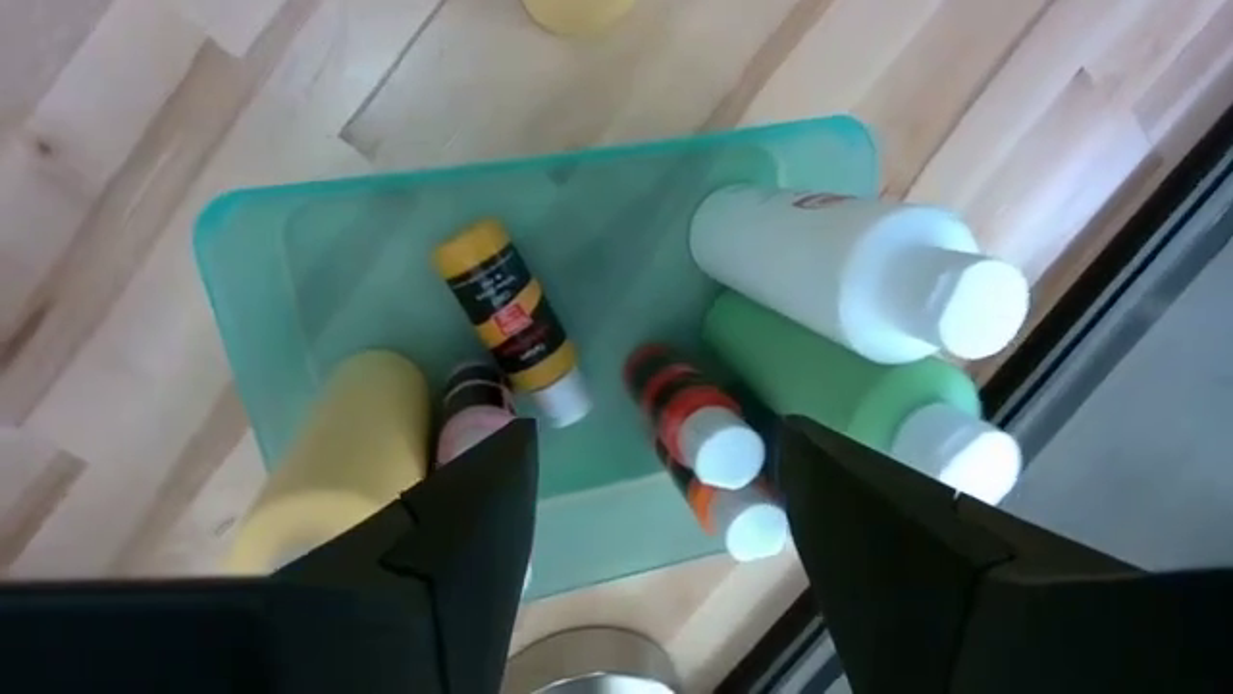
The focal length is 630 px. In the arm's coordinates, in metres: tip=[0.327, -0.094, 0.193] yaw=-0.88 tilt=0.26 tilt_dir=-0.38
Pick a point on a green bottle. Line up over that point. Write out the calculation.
Green bottle: at (869, 394)
Where the gripper would land: (546, 291)
Offset right in the image ≈ 0.089 m
Offset up in the image ≈ -0.019 m
Image right, in the arm's axes = (cos(yaw), sin(yaw)) = (cos(-0.88), sin(-0.88)) = (0.637, -0.771)
Image up, in the arm's axes = (-sin(yaw), cos(yaw)) = (0.771, 0.637)
Move = offset right · image right + offset up · image up = 0.089 · (0.637, -0.771) + (-0.019) · (0.771, 0.637) = (0.042, -0.081) m
Target = tip + move = (0.327, -0.094) + (0.042, -0.081) = (0.369, -0.175) m
Length of the move = √(0.042² + (-0.081)²) = 0.091 m
Already lined up (within 0.02 m)? 0.091 ≥ 0.02, so no
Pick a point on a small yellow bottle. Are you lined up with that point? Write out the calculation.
Small yellow bottle: at (513, 317)
Where the gripper would land: (546, 291)
Offset right in the image ≈ -0.015 m
Offset up in the image ≈ -0.009 m
Image right, in the arm's axes = (cos(yaw), sin(yaw)) = (cos(-0.88), sin(-0.88)) = (0.637, -0.771)
Image up, in the arm's axes = (-sin(yaw), cos(yaw)) = (0.771, 0.637)
Move = offset right · image right + offset up · image up = -0.015 · (0.637, -0.771) + (-0.009) · (0.771, 0.637) = (-0.016, 0.006) m
Target = tip + move = (0.327, -0.094) + (-0.016, 0.006) = (0.311, -0.088) m
Length of the move = √((-0.016)² + 0.006²) = 0.017 m
Lined up (within 0.02 m)? 0.017 < 0.02, so yes
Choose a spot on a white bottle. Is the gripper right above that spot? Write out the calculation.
White bottle: at (846, 270)
Where the gripper would land: (546, 291)
Offset right in the image ≈ 0.073 m
Offset up in the image ≈ 0.022 m
Image right, in the arm's axes = (cos(yaw), sin(yaw)) = (cos(-0.88), sin(-0.88)) = (0.637, -0.771)
Image up, in the arm's axes = (-sin(yaw), cos(yaw)) = (0.771, 0.637)
Move = offset right · image right + offset up · image up = 0.073 · (0.637, -0.771) + 0.022 · (0.771, 0.637) = (0.063, -0.042) m
Target = tip + move = (0.327, -0.094) + (0.063, -0.042) = (0.390, -0.136) m
Length of the move = √(0.063² + (-0.042)²) = 0.076 m
Lined up (within 0.02 m)? 0.076 ≥ 0.02, so no
